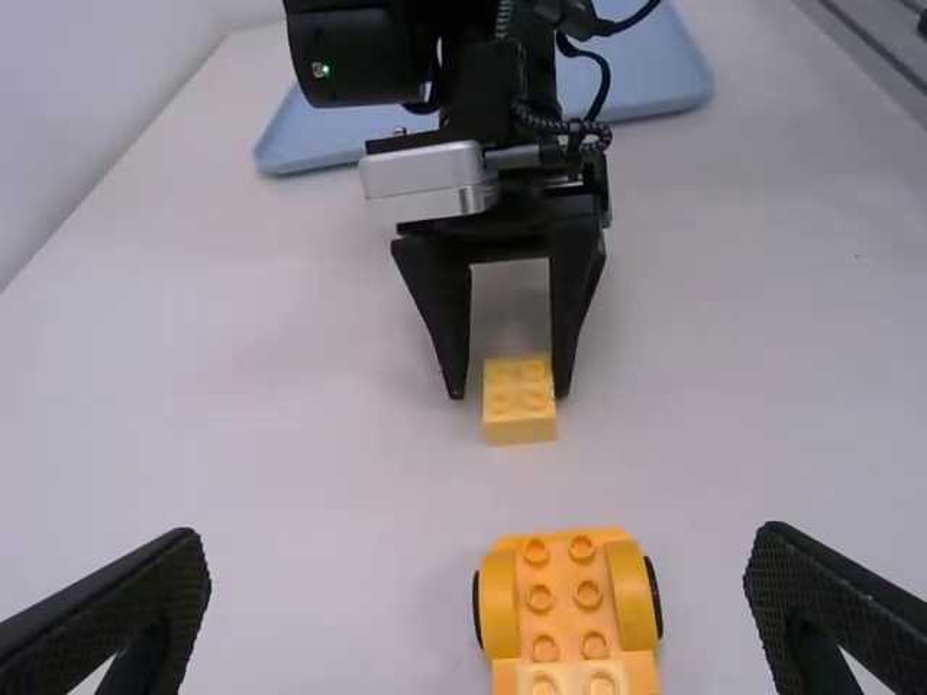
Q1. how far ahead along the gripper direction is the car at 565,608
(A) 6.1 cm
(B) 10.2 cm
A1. A

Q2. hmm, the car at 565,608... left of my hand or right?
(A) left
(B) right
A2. B

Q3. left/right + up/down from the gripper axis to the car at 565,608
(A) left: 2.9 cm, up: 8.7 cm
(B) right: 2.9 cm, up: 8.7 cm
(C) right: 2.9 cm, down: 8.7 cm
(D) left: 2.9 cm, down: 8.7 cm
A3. C

